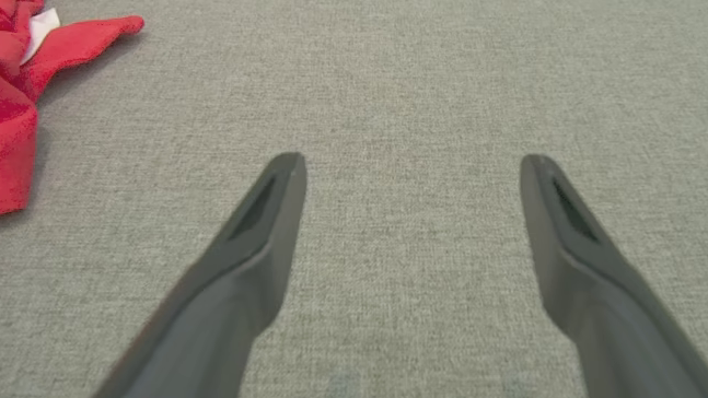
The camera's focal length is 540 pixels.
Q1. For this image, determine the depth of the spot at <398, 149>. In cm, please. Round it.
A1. Close to 21 centimeters.

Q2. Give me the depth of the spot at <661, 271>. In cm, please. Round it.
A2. About 17 centimeters.

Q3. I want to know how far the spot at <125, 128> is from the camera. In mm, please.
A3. It's about 223 millimeters away.

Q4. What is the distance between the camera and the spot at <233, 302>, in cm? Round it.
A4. Roughly 8 centimeters from the viewpoint.

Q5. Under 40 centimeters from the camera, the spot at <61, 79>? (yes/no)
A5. yes

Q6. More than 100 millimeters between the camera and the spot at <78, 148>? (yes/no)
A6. yes

